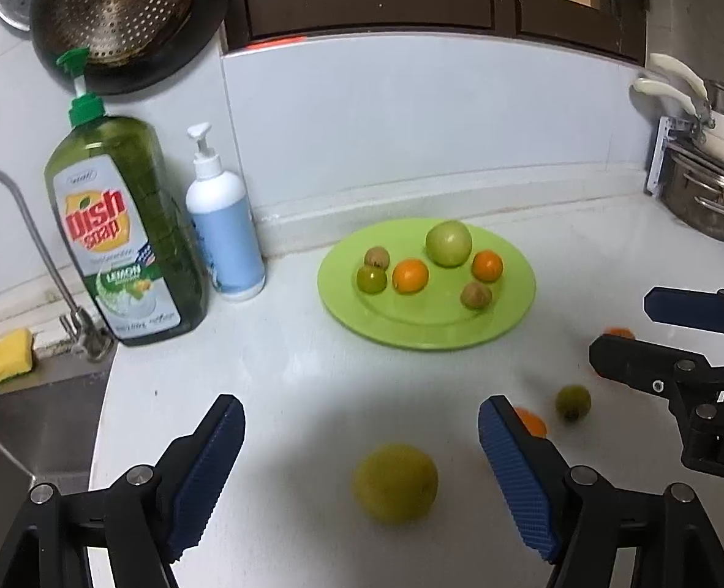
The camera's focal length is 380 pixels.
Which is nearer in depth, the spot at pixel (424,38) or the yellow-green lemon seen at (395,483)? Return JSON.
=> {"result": "yellow-green lemon seen at (395,483)"}
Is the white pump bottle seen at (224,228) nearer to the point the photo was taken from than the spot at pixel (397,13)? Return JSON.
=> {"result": true}
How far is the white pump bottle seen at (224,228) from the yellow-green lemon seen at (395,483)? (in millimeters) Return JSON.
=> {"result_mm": 263}
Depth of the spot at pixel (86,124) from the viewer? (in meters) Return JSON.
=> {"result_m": 0.228}
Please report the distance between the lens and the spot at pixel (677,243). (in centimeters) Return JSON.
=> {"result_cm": 43.1}
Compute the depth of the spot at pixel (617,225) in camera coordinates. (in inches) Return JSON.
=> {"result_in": 18.6}
